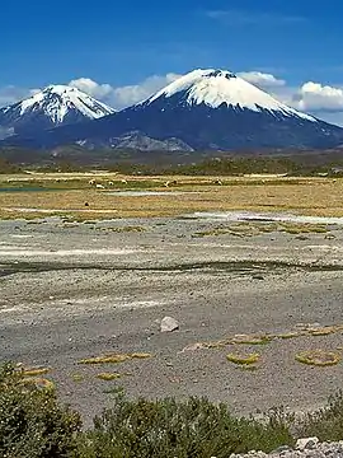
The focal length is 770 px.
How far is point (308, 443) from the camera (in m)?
7.496
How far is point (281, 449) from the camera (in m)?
7.617
